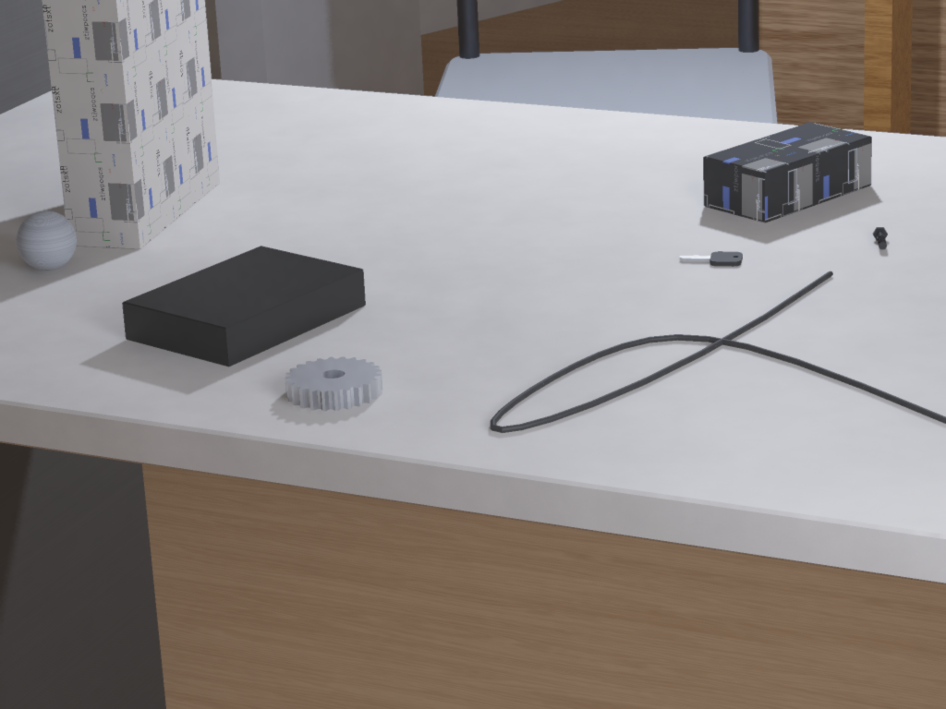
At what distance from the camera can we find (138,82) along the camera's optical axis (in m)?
1.872

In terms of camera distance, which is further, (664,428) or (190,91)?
(190,91)

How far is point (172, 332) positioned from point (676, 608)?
4.524ft

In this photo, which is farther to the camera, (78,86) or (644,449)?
(78,86)

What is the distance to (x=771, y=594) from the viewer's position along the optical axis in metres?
2.983

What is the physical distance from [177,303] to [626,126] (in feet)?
1.866

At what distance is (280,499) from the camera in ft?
10.809

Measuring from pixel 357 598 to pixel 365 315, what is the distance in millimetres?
1318

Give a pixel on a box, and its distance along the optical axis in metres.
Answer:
[787,172], 1.888 metres

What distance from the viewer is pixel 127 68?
185.1 cm

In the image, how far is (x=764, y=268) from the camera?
1.794 meters

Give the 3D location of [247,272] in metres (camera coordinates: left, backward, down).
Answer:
(0.153, -1.751, -0.056)

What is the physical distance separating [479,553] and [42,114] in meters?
1.047

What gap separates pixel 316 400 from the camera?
1.585 metres

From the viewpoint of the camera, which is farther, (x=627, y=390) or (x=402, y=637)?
(x=402, y=637)

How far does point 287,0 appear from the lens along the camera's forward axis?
13.530ft

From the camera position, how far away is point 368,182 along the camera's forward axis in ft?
6.645

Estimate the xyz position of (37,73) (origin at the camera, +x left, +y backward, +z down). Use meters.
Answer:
(0.390, -2.308, -0.252)
